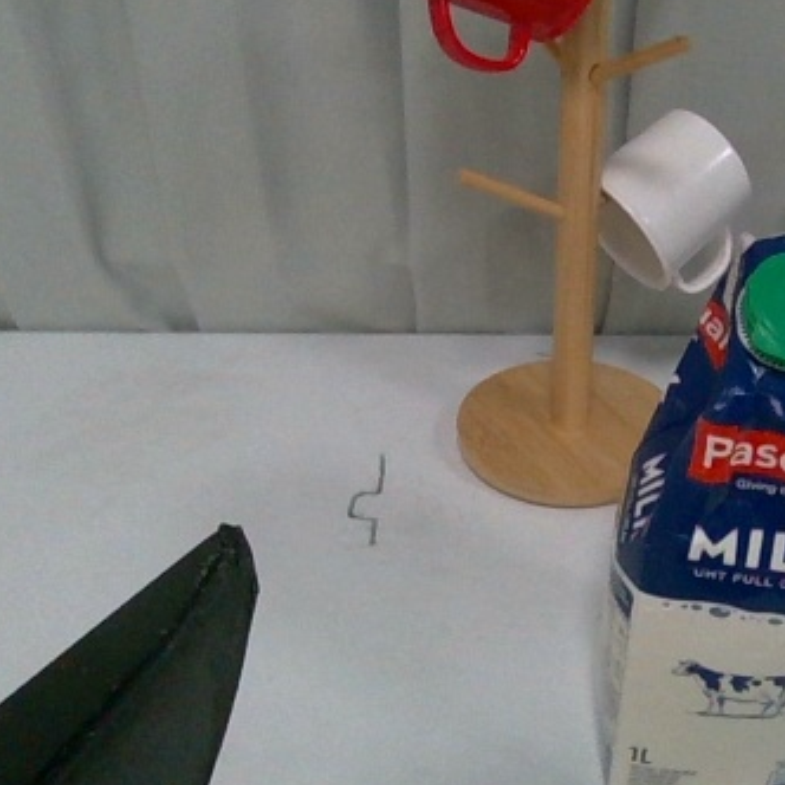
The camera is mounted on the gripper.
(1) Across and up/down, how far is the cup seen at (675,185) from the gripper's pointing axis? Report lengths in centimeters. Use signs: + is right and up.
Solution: 5.9, -9.5
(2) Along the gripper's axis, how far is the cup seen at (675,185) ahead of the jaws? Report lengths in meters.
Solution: 0.360
